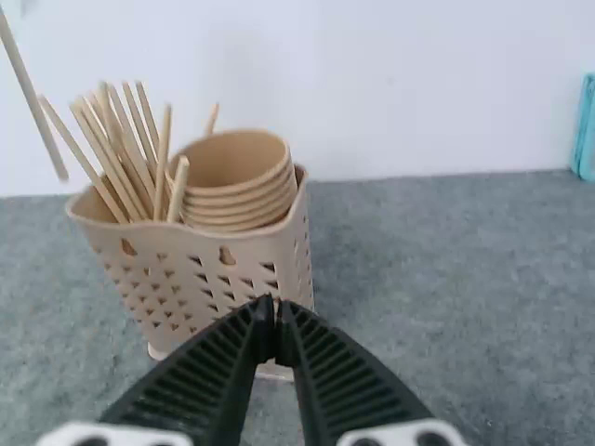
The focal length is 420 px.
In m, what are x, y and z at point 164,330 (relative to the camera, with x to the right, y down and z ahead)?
(-0.098, 0.083, 0.319)

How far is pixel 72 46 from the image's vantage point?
473 mm

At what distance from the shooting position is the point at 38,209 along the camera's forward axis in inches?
21.87

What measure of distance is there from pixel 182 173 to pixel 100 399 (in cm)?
21.5

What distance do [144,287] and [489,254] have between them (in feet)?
0.95

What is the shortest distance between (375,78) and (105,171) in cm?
31.6

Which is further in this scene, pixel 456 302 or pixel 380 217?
pixel 380 217

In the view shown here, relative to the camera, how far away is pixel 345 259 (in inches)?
15.79

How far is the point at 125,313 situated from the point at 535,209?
0.40 m

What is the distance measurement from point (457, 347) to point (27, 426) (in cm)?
33.2

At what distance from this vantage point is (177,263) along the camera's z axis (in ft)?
0.85

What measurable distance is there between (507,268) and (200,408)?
0.34m

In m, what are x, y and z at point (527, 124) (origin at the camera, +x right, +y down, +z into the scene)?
(0.253, -0.104, 0.459)

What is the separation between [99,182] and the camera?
0.841 feet

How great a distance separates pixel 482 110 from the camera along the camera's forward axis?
459 millimetres

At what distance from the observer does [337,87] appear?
47.3 cm

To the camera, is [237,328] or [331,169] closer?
[237,328]

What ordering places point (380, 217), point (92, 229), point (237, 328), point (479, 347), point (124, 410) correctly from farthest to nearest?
point (380, 217) → point (479, 347) → point (92, 229) → point (237, 328) → point (124, 410)

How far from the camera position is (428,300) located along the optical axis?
35.1 centimetres

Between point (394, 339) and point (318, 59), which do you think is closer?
point (394, 339)

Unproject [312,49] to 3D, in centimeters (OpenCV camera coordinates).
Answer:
(2.0, -18.2, 45.2)

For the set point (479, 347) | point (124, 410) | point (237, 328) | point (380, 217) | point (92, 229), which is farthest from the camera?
point (380, 217)

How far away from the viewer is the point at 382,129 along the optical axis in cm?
49.3
